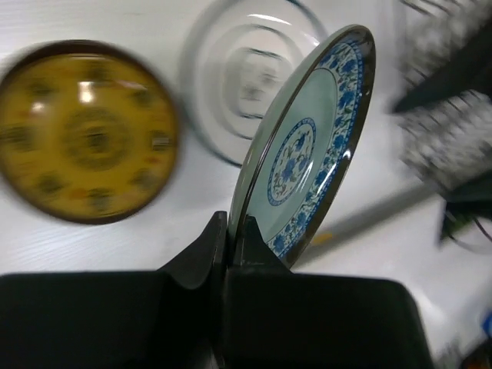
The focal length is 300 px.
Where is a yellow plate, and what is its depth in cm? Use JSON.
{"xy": [89, 118], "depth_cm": 25.7}
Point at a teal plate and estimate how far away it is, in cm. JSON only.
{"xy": [301, 151], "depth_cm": 18.2}
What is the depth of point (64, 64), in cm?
23.5
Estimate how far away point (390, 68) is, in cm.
42.1
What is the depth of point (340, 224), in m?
0.466
